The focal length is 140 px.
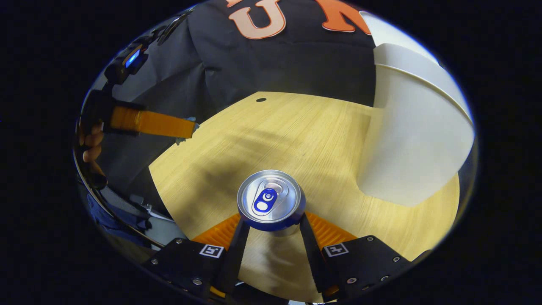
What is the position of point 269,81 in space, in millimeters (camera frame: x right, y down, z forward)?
(-15, -446, 607)

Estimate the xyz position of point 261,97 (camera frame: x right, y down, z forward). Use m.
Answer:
(-0.056, -0.339, 0.631)

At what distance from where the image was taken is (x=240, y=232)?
0.100m

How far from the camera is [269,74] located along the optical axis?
56.9cm

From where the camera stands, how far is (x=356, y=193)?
0.755 ft

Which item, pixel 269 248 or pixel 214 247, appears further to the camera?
pixel 269 248

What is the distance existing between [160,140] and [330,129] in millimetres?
887

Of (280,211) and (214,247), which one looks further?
(280,211)

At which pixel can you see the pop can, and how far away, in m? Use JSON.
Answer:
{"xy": [271, 200], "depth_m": 0.106}

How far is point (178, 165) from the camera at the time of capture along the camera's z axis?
37.5 centimetres

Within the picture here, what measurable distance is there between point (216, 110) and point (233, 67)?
1.116 ft

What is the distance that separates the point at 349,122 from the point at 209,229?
1.556ft

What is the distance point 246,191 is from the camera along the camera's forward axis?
4.46 inches

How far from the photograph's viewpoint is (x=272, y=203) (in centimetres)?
10.4

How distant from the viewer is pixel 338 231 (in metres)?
0.090

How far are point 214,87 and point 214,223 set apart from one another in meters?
0.804

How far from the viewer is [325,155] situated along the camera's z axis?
31.2 centimetres

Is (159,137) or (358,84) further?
(159,137)
